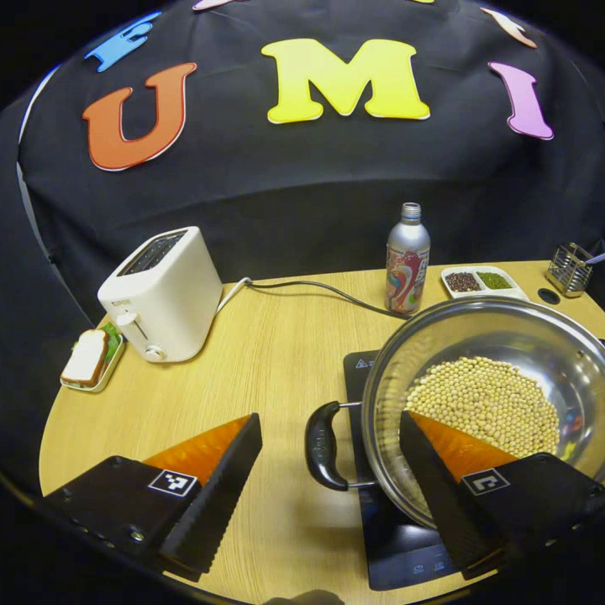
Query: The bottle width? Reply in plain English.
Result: The bottle: about 2.2 inches.
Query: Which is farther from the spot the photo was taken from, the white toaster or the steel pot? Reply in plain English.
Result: The white toaster is further.
